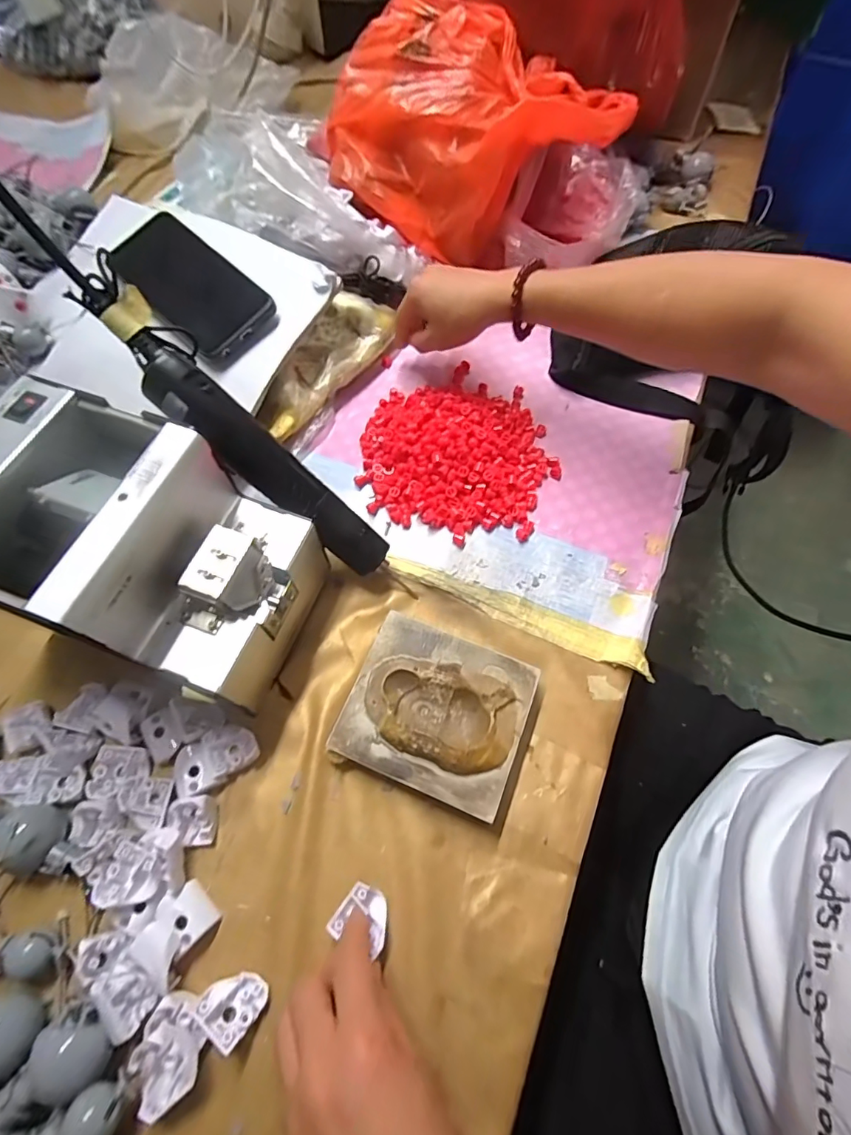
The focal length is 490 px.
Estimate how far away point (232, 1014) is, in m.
0.26
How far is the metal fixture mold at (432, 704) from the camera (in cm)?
33.5
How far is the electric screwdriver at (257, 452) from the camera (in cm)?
34.9
